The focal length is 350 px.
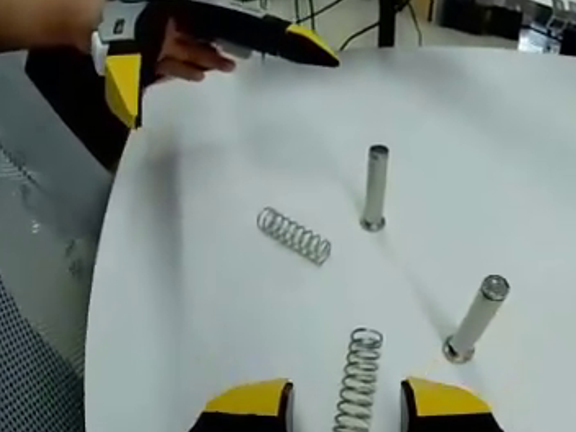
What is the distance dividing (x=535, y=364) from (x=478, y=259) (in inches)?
3.03

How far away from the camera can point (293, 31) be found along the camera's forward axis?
223mm

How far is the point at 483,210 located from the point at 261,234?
0.525 feet

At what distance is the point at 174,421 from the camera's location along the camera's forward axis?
0.140 meters

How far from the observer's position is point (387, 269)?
0.196 metres

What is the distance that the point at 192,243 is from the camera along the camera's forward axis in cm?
23.0

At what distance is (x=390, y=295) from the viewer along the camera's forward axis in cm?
18.2

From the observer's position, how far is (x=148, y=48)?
0.623 ft

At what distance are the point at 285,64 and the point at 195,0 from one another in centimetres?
31.9

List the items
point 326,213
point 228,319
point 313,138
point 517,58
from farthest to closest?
point 517,58, point 313,138, point 326,213, point 228,319

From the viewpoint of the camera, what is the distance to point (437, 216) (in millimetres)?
224

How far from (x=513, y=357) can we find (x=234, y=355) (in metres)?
0.144

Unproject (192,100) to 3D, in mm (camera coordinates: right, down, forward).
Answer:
(-129, -152, 431)

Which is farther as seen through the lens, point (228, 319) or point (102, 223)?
point (102, 223)

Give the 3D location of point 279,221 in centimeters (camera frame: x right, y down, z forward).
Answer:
(-0.6, 0.4, 22.2)

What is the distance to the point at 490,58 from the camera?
0.523 m

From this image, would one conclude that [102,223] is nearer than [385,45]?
Yes

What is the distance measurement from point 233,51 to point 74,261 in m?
0.200

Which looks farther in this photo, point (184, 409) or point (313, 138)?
point (313, 138)

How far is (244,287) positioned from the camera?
0.648 feet

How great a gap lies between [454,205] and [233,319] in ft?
0.560

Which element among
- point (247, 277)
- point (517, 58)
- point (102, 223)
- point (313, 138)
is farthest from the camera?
point (517, 58)

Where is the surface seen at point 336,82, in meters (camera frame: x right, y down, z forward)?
(0.059, -0.175, 0.428)
